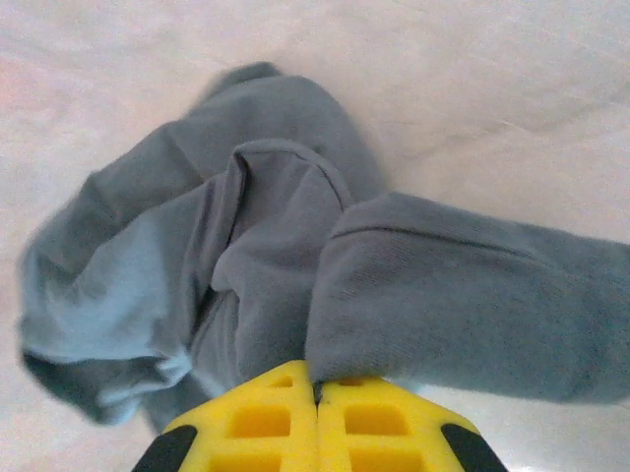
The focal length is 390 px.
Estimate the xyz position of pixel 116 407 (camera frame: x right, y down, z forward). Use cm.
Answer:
(-14.9, 13.1, 29.4)

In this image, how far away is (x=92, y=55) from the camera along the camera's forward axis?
0.35 m

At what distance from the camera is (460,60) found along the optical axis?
20.2 cm

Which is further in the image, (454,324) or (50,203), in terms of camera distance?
(50,203)

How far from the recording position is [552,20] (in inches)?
7.18

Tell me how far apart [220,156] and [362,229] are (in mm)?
173

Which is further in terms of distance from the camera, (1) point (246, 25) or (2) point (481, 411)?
(1) point (246, 25)

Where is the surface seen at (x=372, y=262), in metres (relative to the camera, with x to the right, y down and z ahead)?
(0.015, 0.006, 0.093)

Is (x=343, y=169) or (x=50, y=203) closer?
(x=343, y=169)

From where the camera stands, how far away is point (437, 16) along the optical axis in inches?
8.16

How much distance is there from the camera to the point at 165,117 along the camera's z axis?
1.005 ft

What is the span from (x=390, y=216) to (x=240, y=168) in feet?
0.46

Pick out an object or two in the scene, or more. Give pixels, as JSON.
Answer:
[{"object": "t-shirt", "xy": [266, 236]}]

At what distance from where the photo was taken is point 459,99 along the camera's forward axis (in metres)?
0.20

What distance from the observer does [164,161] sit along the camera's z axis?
0.26m

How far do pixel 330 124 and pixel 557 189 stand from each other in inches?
4.83

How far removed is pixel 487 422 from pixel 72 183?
39.0cm

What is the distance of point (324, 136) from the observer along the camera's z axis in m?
0.22
